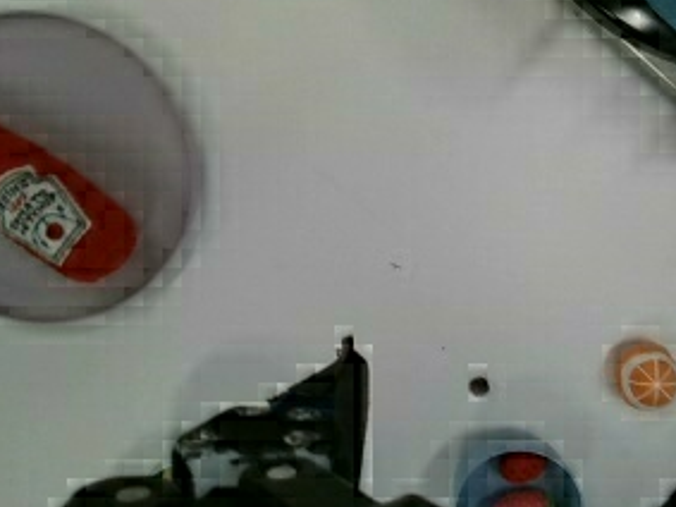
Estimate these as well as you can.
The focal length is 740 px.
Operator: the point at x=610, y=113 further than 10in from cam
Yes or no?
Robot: yes
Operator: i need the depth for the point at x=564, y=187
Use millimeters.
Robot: 589mm
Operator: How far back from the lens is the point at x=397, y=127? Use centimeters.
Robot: 59.8cm
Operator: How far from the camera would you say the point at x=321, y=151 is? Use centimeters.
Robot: 59.4cm
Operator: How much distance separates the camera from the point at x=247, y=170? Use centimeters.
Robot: 59.3cm
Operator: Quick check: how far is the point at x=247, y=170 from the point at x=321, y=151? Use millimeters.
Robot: 61mm
